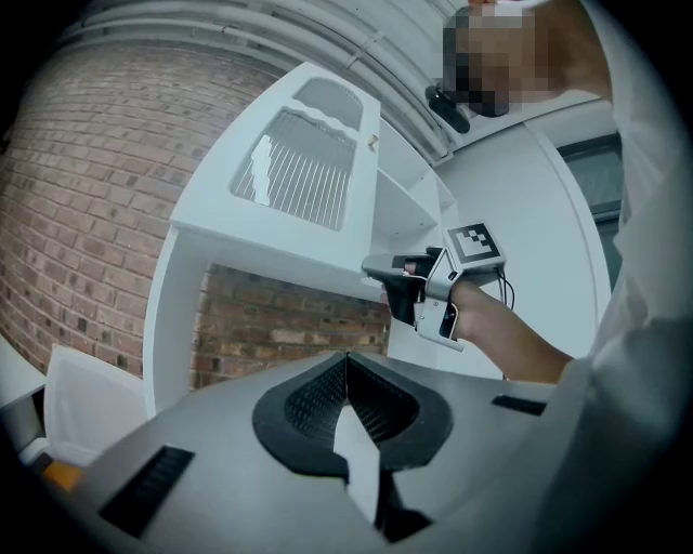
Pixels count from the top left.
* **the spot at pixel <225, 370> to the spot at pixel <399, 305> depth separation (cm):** 14
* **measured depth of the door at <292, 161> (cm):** 25
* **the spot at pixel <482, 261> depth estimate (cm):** 15
